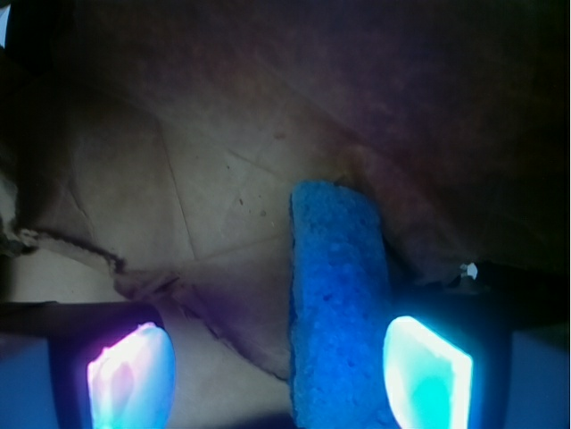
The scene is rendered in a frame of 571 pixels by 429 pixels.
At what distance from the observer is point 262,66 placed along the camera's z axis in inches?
3.55

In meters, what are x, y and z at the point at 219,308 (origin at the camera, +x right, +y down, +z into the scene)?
(-0.017, 0.030, 0.099)

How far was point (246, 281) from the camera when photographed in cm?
10.2

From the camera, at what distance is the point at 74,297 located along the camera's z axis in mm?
95

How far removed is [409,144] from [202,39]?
7.2 cm

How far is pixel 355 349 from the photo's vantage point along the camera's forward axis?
77 millimetres

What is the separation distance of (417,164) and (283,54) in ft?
0.174

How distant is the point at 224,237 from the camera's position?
0.103 metres

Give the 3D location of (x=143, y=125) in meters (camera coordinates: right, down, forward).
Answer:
(-0.045, -0.033, 0.101)

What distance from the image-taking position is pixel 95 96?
9.9 centimetres

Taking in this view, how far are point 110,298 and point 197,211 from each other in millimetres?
41

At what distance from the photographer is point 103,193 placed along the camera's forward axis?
0.096 meters

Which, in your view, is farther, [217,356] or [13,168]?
[217,356]

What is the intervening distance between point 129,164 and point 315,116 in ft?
0.212

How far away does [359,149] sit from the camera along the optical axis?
96mm

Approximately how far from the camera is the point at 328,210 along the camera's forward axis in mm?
89

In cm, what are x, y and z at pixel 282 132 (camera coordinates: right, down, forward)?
(0.4, -2.9, 10.1)

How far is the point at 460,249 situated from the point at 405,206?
2.3 cm

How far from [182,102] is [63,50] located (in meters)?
0.045

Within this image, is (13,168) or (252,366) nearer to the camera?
(13,168)
